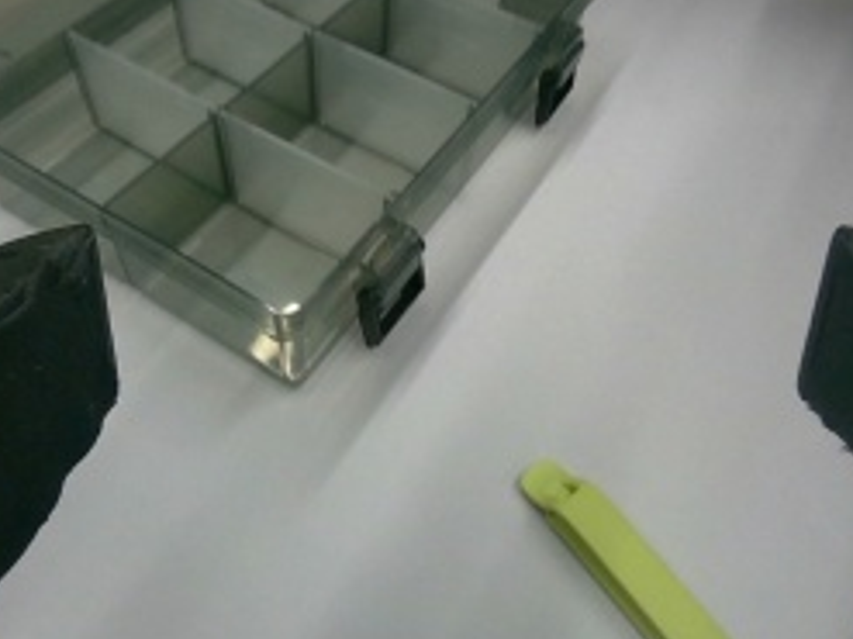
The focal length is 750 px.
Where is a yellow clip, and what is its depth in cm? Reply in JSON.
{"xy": [671, 620], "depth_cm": 17.9}
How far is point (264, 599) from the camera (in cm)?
18.5
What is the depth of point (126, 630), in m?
0.179
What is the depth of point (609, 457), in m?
0.214
